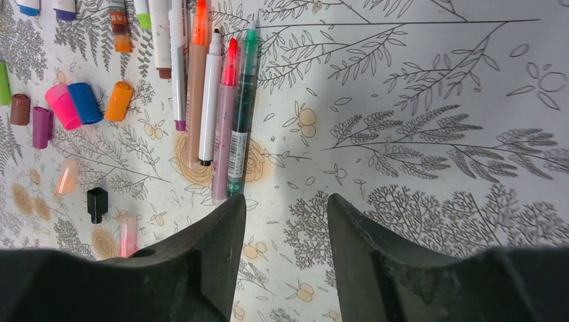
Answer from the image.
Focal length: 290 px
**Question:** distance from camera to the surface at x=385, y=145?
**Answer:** 5.9 inches

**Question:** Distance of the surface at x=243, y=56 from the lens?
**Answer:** 6.3 inches

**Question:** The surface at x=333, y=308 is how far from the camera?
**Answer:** 7.5 inches

